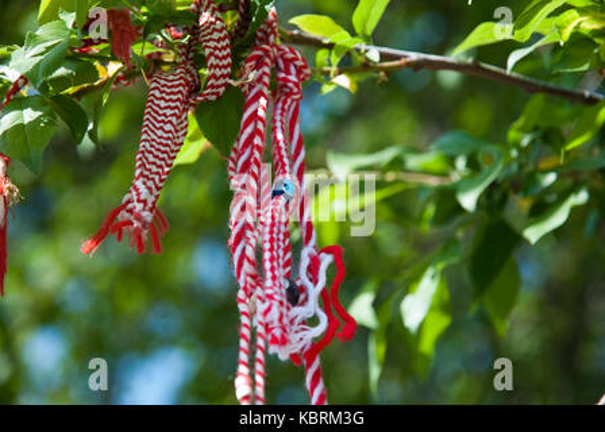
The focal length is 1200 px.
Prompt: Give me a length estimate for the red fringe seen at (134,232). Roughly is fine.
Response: 4 cm

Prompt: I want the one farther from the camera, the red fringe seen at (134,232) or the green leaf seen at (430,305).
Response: the green leaf

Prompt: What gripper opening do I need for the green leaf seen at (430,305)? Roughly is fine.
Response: 3 cm

